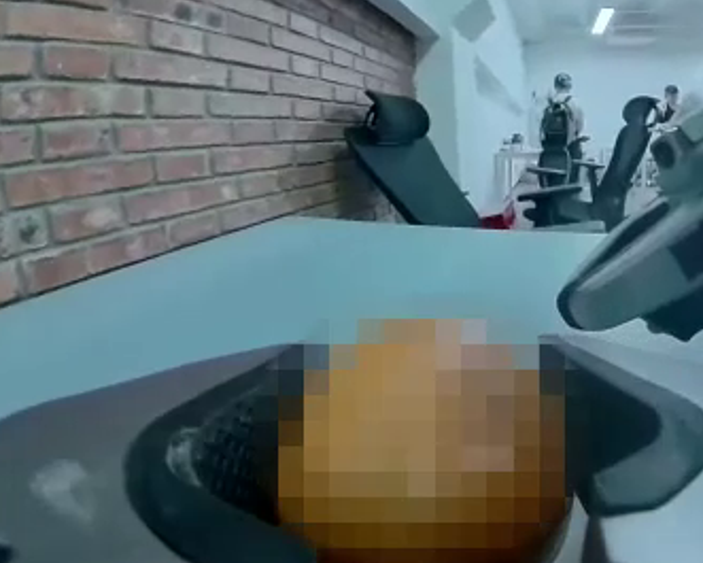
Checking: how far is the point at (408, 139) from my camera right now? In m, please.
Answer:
0.957 meters.
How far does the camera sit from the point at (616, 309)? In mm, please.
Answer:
123 millimeters.
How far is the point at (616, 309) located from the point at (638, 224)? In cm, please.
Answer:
7.4 centimeters.
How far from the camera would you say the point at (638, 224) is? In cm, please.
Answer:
14.8 centimeters.
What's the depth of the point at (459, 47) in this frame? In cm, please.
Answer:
116.0 centimeters.
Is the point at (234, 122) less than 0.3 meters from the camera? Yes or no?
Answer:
No.
